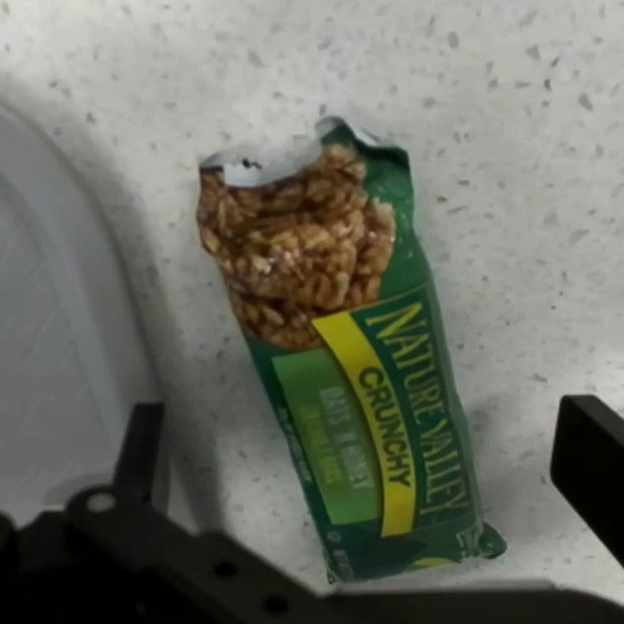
The real width of the green Nature Valley granola bar at [305, 223] is roughly 4.0cm.
